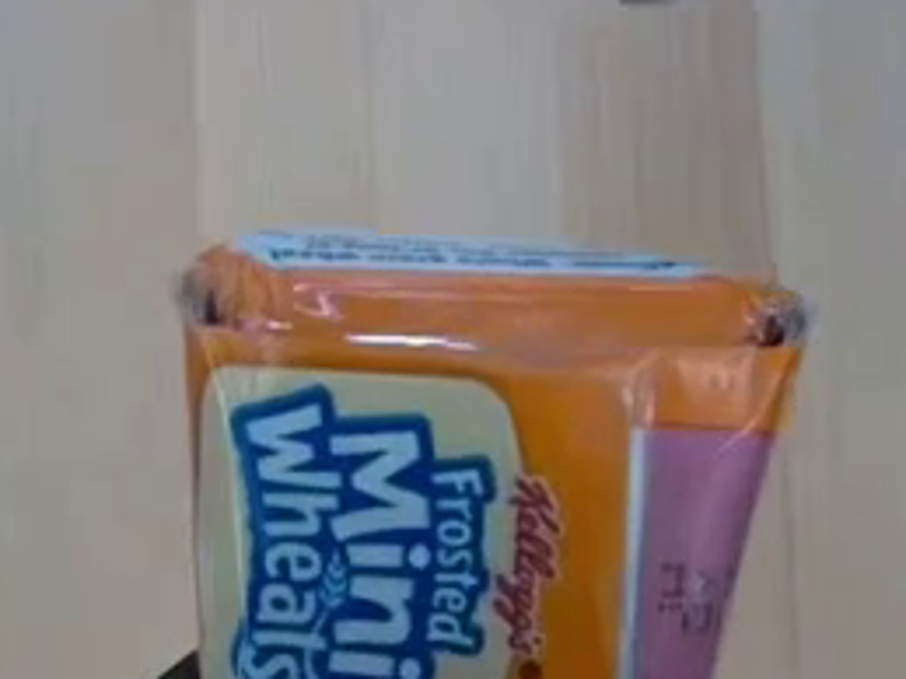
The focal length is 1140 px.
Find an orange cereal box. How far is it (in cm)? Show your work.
Pixel: (491, 404)
Edges: (201, 668), (711, 668)
Apparent span = 711 - 201 = 510 px
Real span ≈ 3.3 cm
Depth = focal length × real span / apparent span = 1140 × 3.3 / 510 = 7.4 cm
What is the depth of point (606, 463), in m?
0.070
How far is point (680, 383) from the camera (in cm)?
6.9
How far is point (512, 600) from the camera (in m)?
0.071
